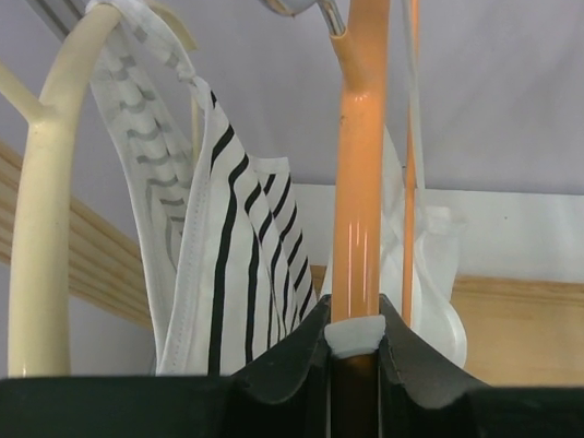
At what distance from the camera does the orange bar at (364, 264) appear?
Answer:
0.103 metres from the camera.
